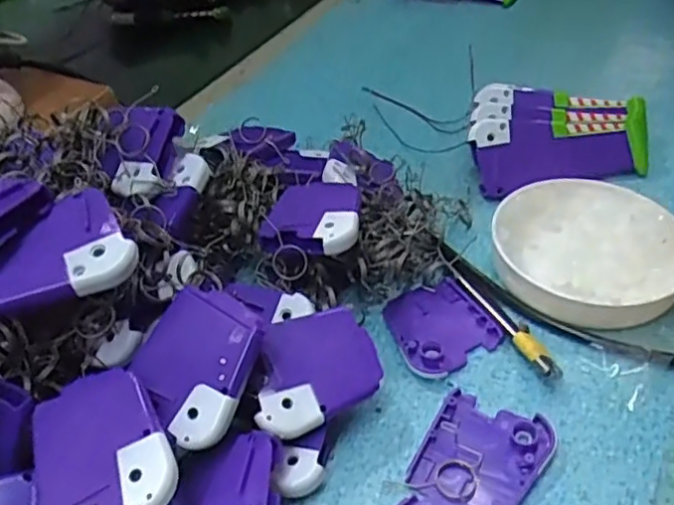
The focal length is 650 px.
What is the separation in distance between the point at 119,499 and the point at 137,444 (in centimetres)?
2.1

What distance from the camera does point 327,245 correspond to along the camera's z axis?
33.0 cm

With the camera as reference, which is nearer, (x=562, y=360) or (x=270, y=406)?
(x=270, y=406)

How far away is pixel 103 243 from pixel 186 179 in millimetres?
87

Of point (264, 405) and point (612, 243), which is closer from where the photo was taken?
point (264, 405)

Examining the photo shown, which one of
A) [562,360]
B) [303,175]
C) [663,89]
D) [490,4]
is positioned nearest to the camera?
[562,360]

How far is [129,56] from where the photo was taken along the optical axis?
70.8 centimetres

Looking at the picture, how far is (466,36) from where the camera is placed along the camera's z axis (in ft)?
2.026

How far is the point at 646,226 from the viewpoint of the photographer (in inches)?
14.24

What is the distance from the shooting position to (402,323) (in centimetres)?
36.2

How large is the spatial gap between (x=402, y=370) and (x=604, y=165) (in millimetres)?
215

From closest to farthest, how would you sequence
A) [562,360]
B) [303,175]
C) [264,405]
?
[264,405] < [562,360] < [303,175]

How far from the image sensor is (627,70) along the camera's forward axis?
555mm

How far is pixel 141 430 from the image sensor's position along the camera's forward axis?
25.8cm

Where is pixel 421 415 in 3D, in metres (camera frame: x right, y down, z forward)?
(0.042, 0.081, 0.320)

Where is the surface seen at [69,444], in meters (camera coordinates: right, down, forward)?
(-0.108, 0.078, 0.261)

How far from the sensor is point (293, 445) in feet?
0.970

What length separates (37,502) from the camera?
0.250 metres

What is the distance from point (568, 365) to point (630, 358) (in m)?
0.030

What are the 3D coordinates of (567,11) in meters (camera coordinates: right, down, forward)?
(0.241, -0.252, 0.676)

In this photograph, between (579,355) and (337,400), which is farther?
(579,355)

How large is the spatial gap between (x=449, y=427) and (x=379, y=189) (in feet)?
0.505

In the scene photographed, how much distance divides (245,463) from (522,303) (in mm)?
175
